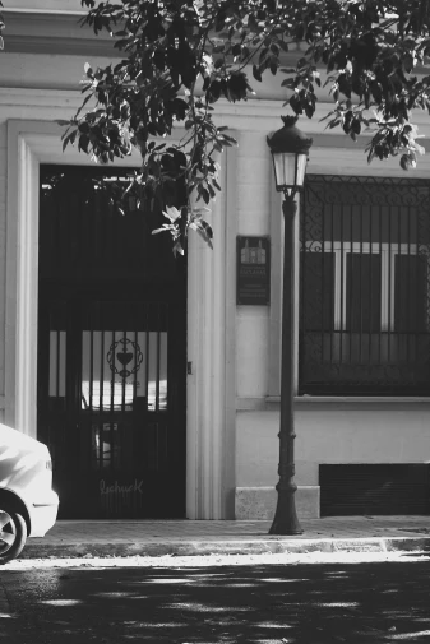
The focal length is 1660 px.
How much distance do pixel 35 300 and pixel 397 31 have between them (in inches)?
242

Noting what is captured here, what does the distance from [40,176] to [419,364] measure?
5.15 m

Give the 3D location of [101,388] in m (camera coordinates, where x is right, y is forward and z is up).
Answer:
(-1.33, 19.55, -0.78)

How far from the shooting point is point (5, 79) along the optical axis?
62.7ft

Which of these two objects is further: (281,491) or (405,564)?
(281,491)

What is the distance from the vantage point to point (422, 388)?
20357 millimetres

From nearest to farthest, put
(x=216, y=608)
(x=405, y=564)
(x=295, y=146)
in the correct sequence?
(x=216, y=608)
(x=405, y=564)
(x=295, y=146)

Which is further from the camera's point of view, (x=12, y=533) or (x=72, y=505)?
(x=72, y=505)

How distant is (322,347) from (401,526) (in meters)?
2.57

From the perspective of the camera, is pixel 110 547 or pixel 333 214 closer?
pixel 110 547

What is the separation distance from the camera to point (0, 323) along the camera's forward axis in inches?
745

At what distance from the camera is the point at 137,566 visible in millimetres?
14774

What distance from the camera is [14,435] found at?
15.3 m

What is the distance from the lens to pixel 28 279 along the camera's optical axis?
19066 mm

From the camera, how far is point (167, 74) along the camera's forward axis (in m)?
14.7

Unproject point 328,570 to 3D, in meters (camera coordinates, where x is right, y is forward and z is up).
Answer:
(0.97, 14.23, -2.13)

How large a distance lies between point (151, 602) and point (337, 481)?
836 cm

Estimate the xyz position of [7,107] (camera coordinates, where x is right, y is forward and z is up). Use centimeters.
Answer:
(-238, 1908, 245)

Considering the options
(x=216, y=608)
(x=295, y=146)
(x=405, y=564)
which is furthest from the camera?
(x=295, y=146)

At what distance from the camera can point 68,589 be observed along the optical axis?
12.6 m

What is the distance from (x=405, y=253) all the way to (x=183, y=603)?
9.43 m

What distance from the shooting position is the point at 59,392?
1947cm

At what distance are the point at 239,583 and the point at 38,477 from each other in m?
2.71
